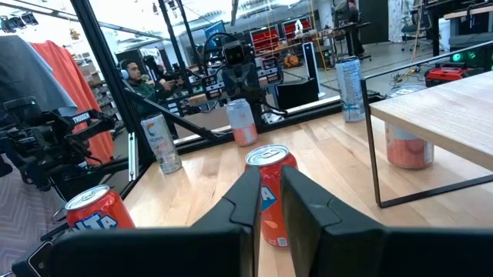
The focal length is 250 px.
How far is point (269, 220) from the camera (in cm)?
29.6
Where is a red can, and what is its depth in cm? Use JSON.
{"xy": [96, 210], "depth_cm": 30.9}
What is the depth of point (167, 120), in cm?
75.0
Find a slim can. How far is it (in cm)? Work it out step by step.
Pixel: (158, 135)
Edge pixels: (151, 117), (173, 172)
Size in the image = sqrt((173 - 151)**2 + (172 - 117)**2) = 59 px
Physical size ~ 15.2 cm
Depth = focal length * physical size / size in the image = 250 * 15.2 / 59 = 64.4 cm
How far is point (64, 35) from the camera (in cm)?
370.2
